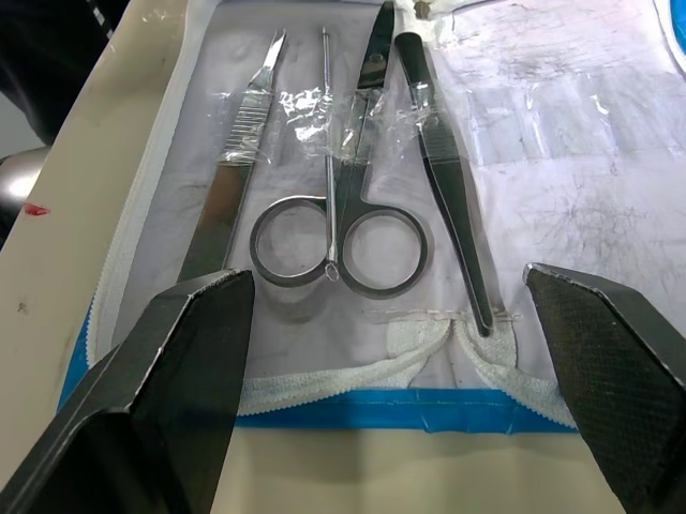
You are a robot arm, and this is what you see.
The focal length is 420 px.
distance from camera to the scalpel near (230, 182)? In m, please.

0.12

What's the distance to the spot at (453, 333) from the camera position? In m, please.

0.10

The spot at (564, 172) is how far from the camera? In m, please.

0.12

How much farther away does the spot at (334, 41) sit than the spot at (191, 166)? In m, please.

0.02

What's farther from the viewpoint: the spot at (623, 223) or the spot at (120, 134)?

spot at (120, 134)

